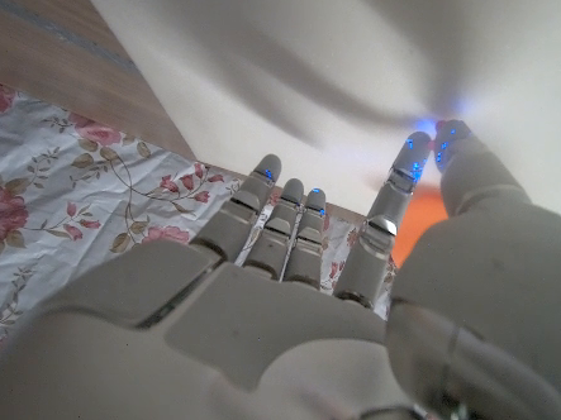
From this vantage point, how far off is point 289,134?
Answer:
212 mm, roughly.
camera to point 322,19 distance pls
Answer:
Estimated at 104 mm.
What's the z-distance of point 284,108 from the camera?
Answer:
Around 176 mm.
Report the depth value at point 447,30.
Answer:
It's 86 mm away.
Could you tell me how far apart point 447,30 and point 322,19 really are?
Answer:
Roughly 44 mm in a straight line.
